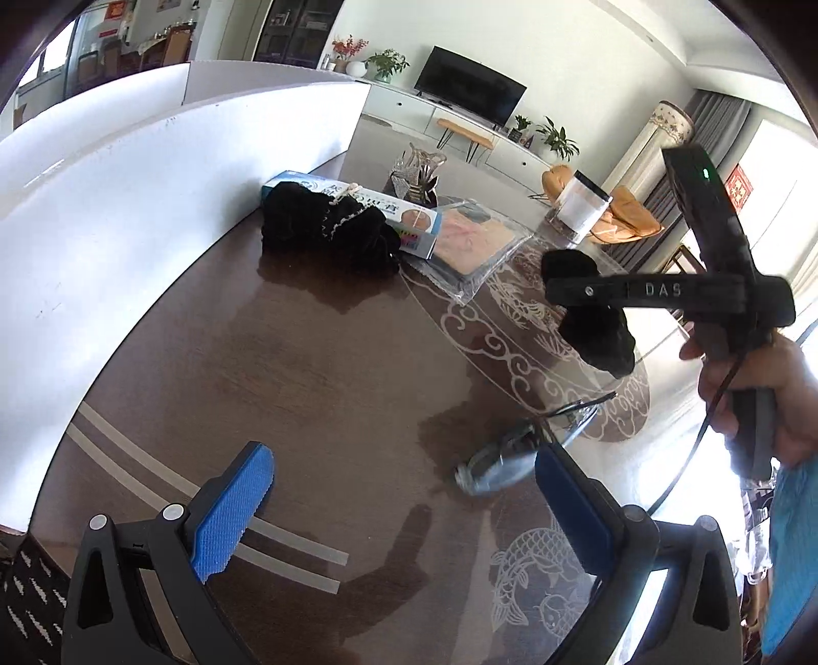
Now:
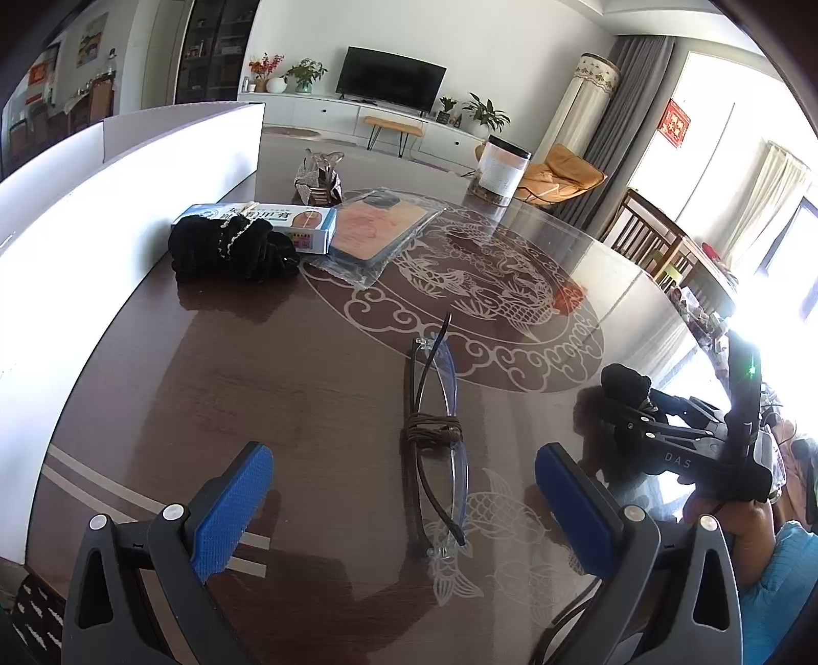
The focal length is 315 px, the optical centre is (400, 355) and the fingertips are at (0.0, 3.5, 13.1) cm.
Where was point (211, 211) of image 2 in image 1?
[309, 182]
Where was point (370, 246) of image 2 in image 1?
[468, 260]
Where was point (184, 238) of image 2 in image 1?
[285, 205]
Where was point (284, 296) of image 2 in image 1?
[374, 291]
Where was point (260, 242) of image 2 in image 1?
[373, 232]
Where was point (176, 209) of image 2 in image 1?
[267, 170]
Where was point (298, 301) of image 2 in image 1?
[388, 299]
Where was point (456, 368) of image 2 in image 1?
[536, 404]
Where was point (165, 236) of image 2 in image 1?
[256, 196]
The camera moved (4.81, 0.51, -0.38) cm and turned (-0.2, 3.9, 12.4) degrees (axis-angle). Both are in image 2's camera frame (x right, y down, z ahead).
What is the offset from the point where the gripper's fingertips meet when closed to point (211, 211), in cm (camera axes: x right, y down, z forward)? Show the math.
Same point in image 1: (309, 182)
Lens distortion: too large to triangulate
Depth by eye ≈ 21.7 cm
Right of the camera ≈ -16.4 cm
Down from the camera ≈ -12.5 cm
Offset = (right, down, depth) - fingertips = (-16.4, -12.5, 21.7) - (0.0, 3.5, 13.1) = (-16.4, -16.0, 8.6) cm
Would closing now pinch that exact spot? no
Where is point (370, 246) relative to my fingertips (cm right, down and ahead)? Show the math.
Same point in image 1: (468, 260)
Lens distortion: too large to triangulate
Depth by eye ≈ 26.6 cm
Right of the camera ≈ -2.7 cm
Down from the camera ≈ -9.6 cm
Offset = (right, down, depth) - fingertips = (-2.7, -9.6, 26.6) - (0.0, 3.5, 13.1) = (-2.7, -13.1, 13.5) cm
Would closing now pinch that exact spot? no
